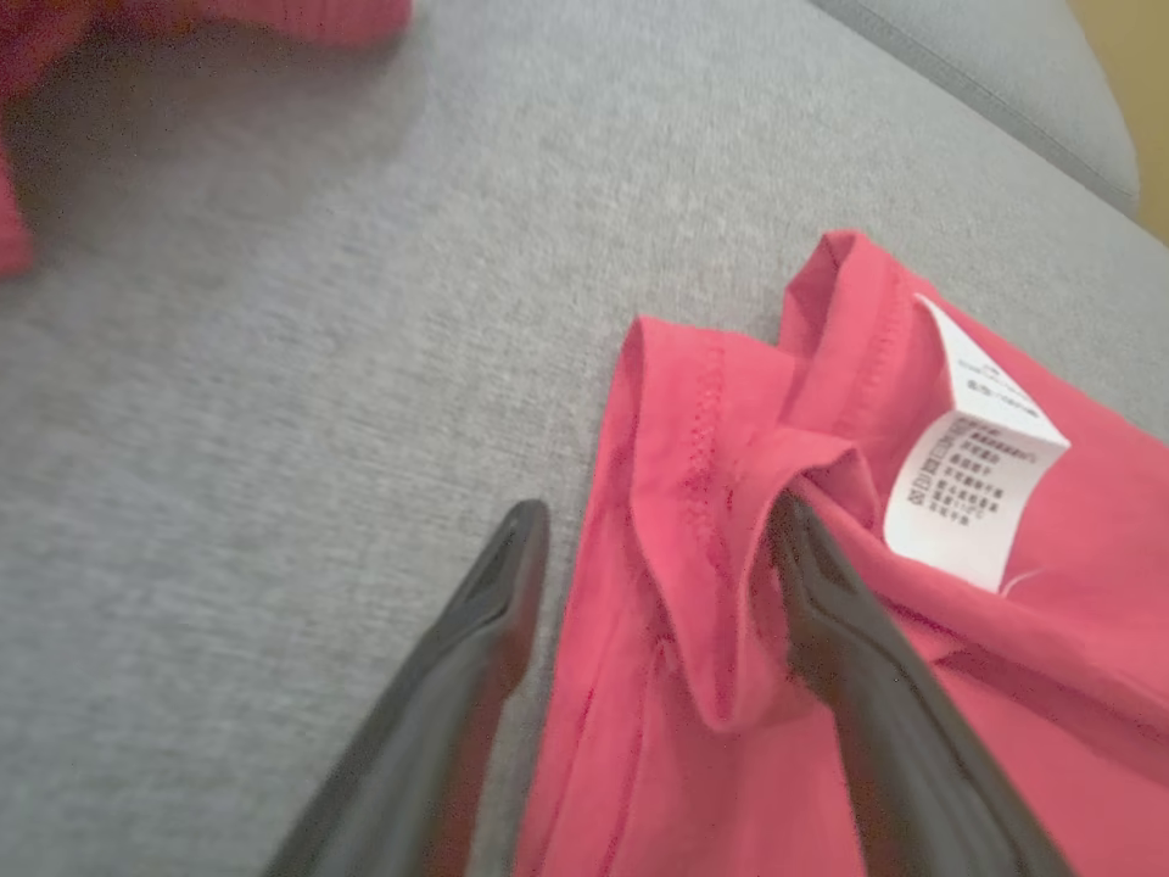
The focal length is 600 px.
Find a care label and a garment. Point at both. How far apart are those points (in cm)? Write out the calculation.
Care label: pixel (967, 476), depth ≈ 11.1 cm
Garment: pixel (1035, 682), depth ≈ 12.6 cm
Offset in the image plane ≈ 5.0 cm
Depth offset = 12.6 − 11.1 = 1.5 cm
Distance = √(offset in the image plane² + depth offset²) = √(5.0² + 1.5²) = 5.2 cm
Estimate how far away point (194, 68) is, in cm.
11.2
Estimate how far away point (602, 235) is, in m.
0.138
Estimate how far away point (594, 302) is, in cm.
12.9
